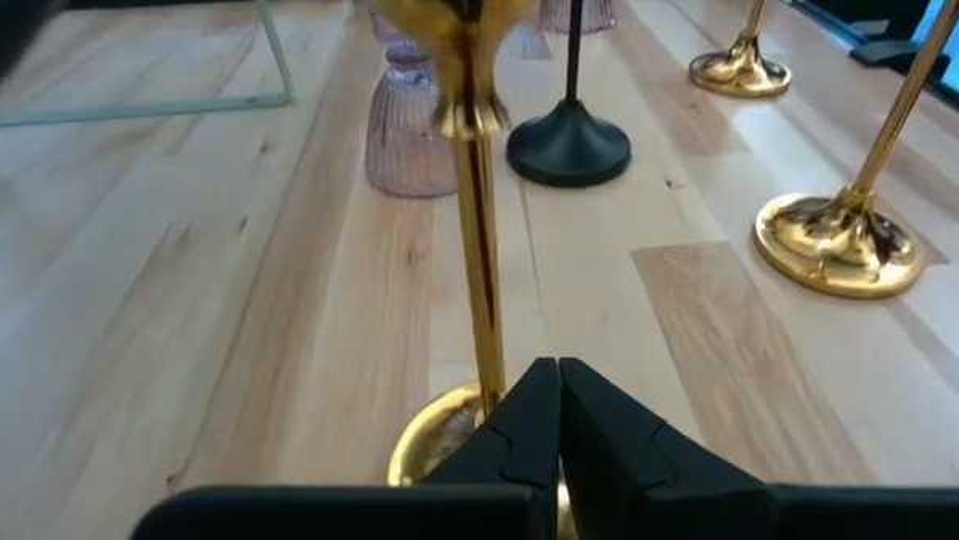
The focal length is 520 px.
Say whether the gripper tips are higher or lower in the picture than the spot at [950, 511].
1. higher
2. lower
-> 1
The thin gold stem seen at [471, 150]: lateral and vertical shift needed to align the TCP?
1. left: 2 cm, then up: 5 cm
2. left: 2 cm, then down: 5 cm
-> 1
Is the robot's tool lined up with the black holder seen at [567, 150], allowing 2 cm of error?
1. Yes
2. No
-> 2
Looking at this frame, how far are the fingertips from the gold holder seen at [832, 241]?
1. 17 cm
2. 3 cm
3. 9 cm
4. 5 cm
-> 1
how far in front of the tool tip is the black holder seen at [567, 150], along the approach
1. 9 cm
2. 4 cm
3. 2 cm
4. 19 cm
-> 4
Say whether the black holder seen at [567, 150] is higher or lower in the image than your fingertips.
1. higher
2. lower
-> 1
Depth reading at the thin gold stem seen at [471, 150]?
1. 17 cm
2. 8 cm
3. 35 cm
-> 2
